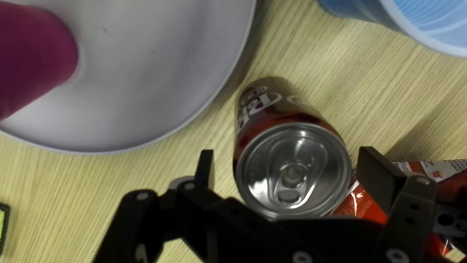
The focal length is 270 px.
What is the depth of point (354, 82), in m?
0.216
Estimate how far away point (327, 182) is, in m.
0.132
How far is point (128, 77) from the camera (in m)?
0.211
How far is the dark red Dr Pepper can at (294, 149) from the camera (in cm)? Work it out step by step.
Real span ≈ 5.4 cm
Opposite edges: (234, 146), (347, 152)
Apparent span = √((347 − 234)² + (152 − 146)²) = 113 px
Distance from the camera = focal length × real span ÷ apparent span = 270 × 5.4 ÷ 113 = 12.9 cm
